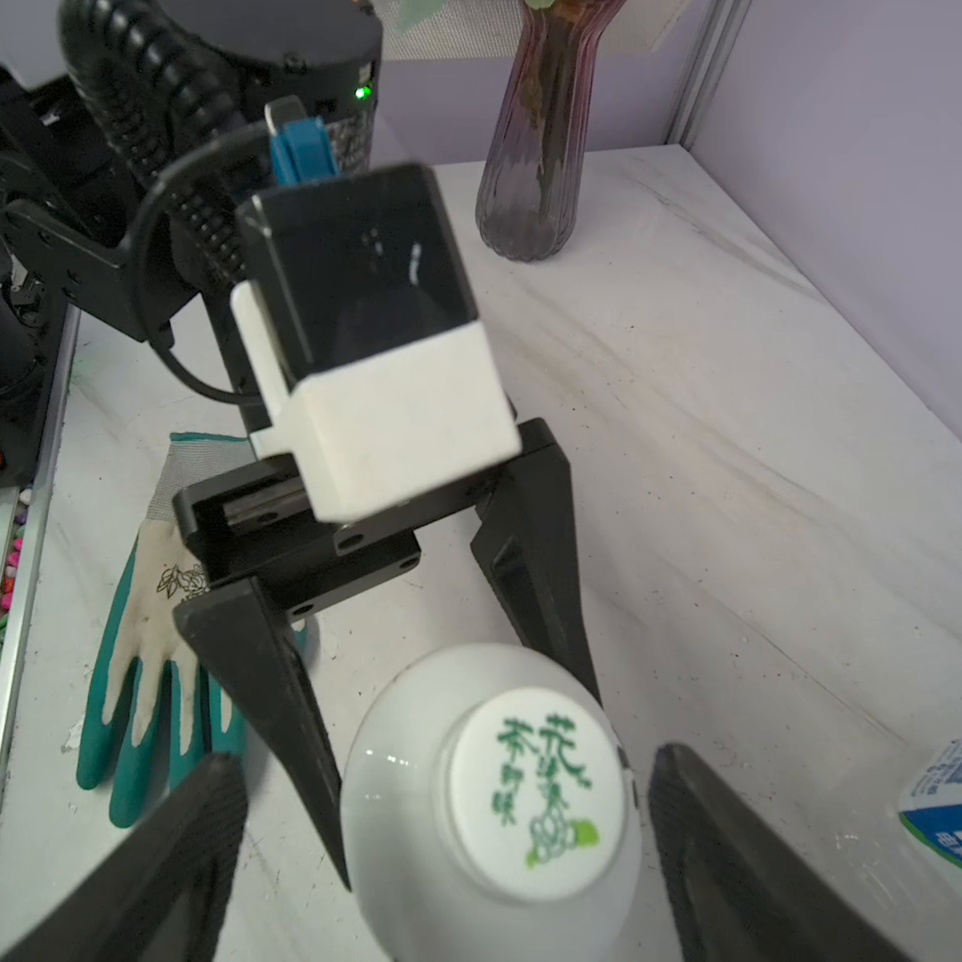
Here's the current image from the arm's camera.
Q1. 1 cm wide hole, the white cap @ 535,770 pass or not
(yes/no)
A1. No

